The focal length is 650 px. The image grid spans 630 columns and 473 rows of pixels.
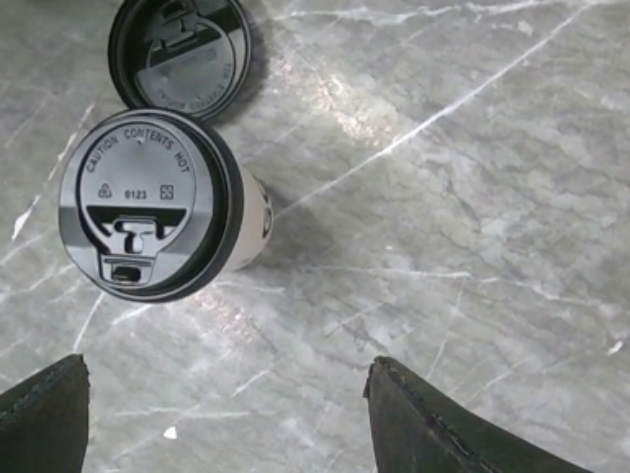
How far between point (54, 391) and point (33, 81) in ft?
1.22

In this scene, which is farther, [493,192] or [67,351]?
[67,351]

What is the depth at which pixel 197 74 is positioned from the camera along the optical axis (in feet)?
1.31

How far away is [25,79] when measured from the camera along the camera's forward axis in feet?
1.42

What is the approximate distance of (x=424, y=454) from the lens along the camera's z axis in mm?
100

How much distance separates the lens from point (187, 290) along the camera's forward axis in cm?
28.7

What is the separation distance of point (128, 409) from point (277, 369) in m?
0.11

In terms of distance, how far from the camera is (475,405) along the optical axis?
0.36 metres

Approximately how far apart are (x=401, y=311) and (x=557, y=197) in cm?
10.2

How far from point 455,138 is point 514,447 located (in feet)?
0.96

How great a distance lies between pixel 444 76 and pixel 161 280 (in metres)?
0.20

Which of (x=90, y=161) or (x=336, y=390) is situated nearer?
(x=90, y=161)

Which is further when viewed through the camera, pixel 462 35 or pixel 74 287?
pixel 74 287

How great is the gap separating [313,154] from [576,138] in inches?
5.56

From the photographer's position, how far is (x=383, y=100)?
37.9 centimetres

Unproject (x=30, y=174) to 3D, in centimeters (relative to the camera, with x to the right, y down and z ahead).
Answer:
(-19.6, -4.3, 43.0)

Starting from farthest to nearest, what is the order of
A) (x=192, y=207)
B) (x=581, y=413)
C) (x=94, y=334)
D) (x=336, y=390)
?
(x=94, y=334) → (x=336, y=390) → (x=581, y=413) → (x=192, y=207)

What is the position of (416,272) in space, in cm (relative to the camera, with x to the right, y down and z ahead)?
(5.7, 2.1, 37.2)

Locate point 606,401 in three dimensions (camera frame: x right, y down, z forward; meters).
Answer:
(0.153, 0.088, 0.348)

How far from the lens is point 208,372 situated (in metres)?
0.40

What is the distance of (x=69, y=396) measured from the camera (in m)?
0.12

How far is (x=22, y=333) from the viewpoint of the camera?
16.87 inches

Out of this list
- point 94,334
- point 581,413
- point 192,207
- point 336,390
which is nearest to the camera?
point 192,207
